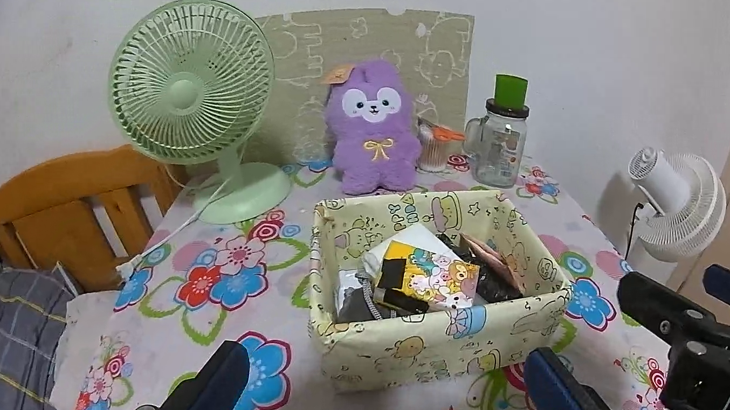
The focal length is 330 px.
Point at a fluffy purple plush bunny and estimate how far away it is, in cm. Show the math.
Position in the image: (370, 110)
Opposite edges: (333, 134), (411, 121)
Size in pixels = √((411 - 333)² + (134 - 121)²) = 79 px
Physical size ≈ 12.3 cm
Distance from the camera = focal length · physical size / size in pixels = 330 · 12.3 / 79 = 51.4 cm
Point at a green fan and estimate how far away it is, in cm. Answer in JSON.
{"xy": [190, 85], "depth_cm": 28.5}
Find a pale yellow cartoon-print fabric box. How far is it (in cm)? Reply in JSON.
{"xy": [370, 355], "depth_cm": 20.9}
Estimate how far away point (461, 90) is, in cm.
55.7
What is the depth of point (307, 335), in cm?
31.2
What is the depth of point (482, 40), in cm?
49.5
